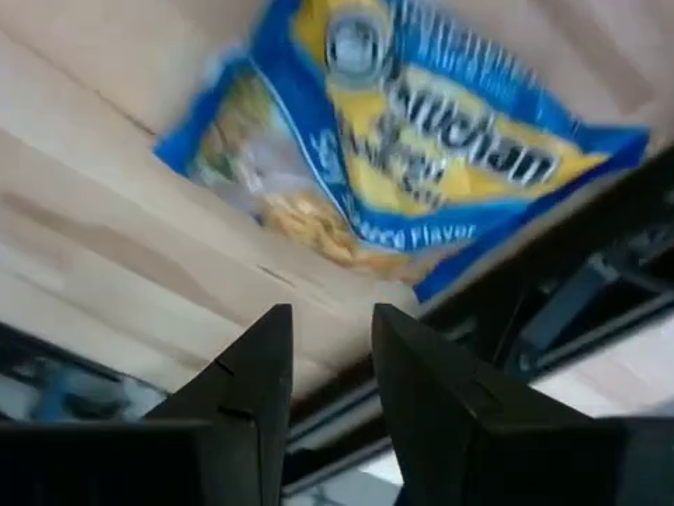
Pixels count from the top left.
Comparing the spot at (619, 103) and the spot at (416, 31), the smaller distance from the camera belongs to the spot at (416, 31).
Measured point to point, the spot at (120, 172) and the spot at (444, 484) are 20.4 cm apart.
The spot at (416, 31) and the spot at (421, 193) sit about 5.4 cm from each other.
